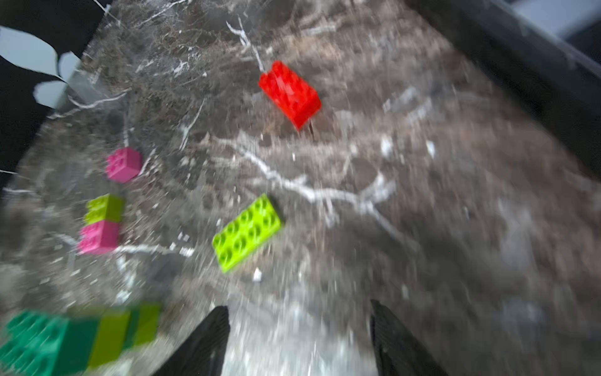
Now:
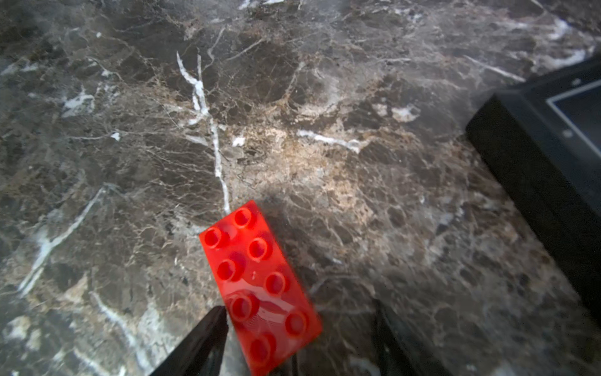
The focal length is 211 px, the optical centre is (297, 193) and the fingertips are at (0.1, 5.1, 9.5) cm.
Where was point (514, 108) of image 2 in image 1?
out of view
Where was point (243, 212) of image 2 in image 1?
[274, 67]
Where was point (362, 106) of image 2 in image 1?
[335, 3]
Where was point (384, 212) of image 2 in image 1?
[349, 49]
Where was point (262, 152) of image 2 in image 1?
[282, 49]
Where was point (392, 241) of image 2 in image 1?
[354, 59]
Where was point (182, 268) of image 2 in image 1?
[252, 112]
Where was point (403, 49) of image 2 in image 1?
out of view
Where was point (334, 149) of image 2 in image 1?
[321, 32]
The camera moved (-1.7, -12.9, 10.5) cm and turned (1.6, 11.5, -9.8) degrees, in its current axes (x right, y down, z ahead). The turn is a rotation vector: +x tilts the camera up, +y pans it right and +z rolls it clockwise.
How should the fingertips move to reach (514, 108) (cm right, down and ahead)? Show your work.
In image 1: out of view, so can't triangulate
Estimated depth: about 9.6 cm
Right of the camera: about 9.9 cm
Down from the camera: about -3.6 cm
From the fingertips = (right, down, depth) - fingertips = (9.9, -3.6, 9.6) - (0.1, 5.1, 9.5) = (9.8, -8.7, 0.1) cm
Between the fingers? no
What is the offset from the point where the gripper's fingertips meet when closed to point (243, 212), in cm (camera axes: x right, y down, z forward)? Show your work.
In image 1: (274, 67)
Lens distortion: small, but non-square pixels can throw off triangulation
Estimated depth: about 10.3 cm
Right of the camera = (x - centre x) * depth / focal length = (243 - 297) * 10.3 / 211 = -2.6 cm
Down from the camera = (y - centre y) * depth / focal length = (212 - 193) * 10.3 / 211 = 0.9 cm
From the fingertips = (right, down, depth) - fingertips = (-2.6, 0.9, 10.3) - (0.1, 5.1, 9.5) = (-2.7, -4.2, 0.8) cm
Between the fingers? no
